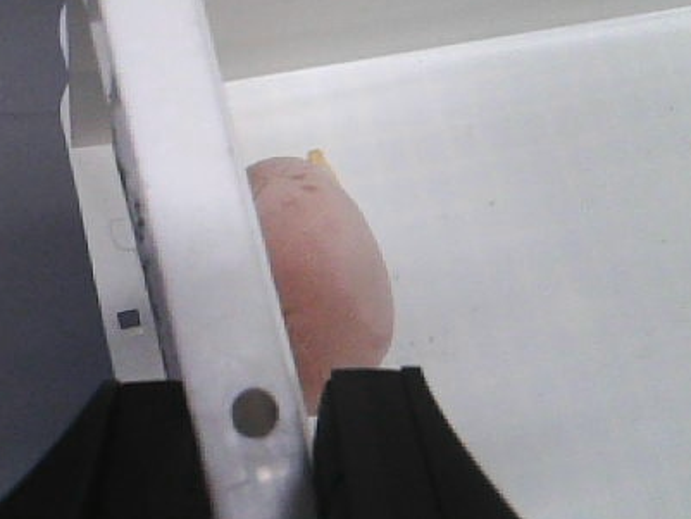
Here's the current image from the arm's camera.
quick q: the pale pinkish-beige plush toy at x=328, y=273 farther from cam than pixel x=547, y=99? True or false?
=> False
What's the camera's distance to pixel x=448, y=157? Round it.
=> 39 cm
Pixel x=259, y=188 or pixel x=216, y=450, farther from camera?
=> Pixel x=259, y=188
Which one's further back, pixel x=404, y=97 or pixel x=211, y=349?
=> Pixel x=404, y=97
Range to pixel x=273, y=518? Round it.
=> 10 cm
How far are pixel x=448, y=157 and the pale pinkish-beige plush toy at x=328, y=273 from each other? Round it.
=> 11 cm
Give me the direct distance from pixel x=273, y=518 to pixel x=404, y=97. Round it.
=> 30 cm
